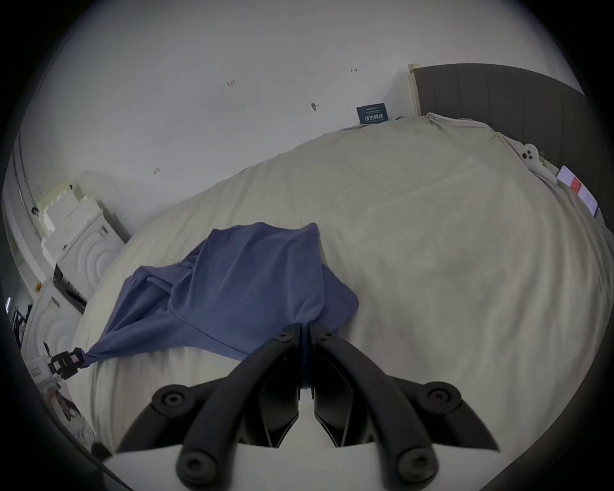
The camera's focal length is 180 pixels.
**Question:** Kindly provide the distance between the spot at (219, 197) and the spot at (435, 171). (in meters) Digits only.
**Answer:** 0.639

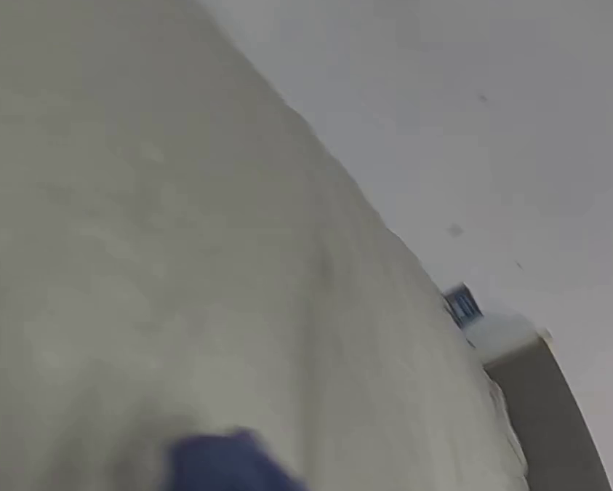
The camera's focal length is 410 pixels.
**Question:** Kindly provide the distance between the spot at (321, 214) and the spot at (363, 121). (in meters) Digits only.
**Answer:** 0.691

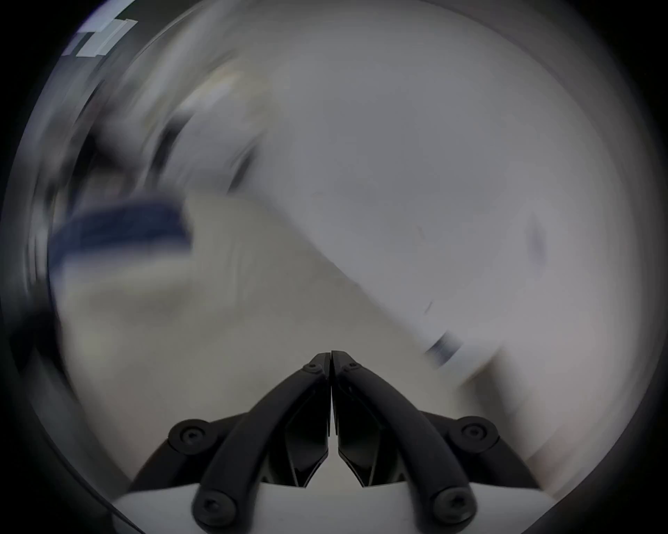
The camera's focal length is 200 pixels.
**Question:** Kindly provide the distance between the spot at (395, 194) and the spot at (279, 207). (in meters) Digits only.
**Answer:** 0.781

